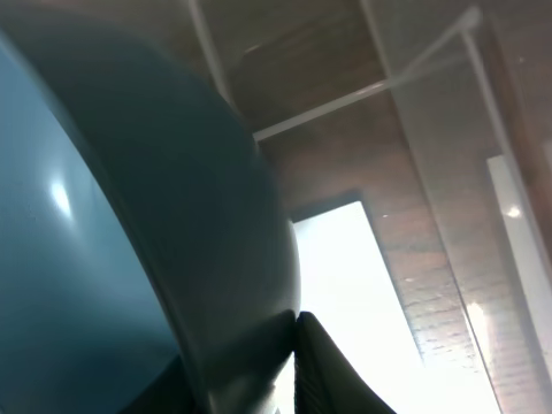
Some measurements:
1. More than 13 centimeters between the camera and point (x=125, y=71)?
No.
